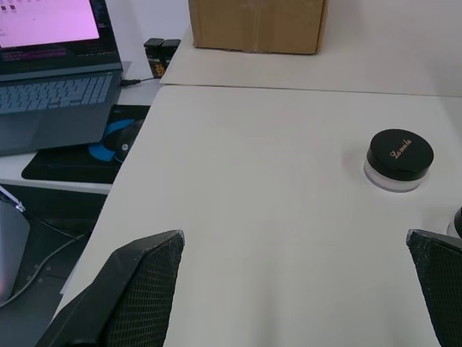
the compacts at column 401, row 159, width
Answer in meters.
approx. 0.050 m

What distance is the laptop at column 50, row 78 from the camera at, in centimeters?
approx. 68.5 cm

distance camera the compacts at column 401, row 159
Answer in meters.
approx. 0.272 m

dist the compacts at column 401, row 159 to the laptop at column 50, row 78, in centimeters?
approx. 71.7 cm

